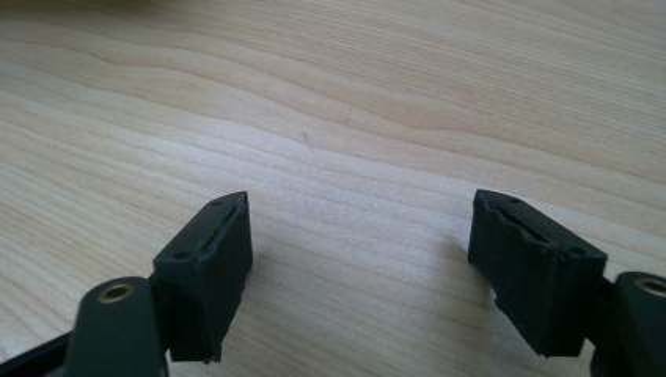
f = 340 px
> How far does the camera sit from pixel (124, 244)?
10.8 cm
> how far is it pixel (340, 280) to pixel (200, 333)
4.7 cm
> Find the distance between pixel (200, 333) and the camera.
6.4 cm
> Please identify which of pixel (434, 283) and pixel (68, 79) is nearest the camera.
pixel (434, 283)
